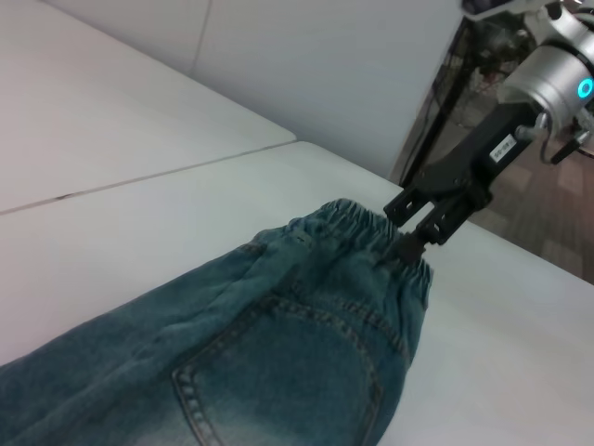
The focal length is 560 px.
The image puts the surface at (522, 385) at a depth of forty-seven centimetres.
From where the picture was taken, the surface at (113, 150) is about sixty centimetres away.
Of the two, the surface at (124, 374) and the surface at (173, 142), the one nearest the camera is the surface at (124, 374).
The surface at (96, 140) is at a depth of sixty-one centimetres.
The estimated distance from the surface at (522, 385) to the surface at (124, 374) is thirty-three centimetres.
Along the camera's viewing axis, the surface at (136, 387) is twenty-eight centimetres out.
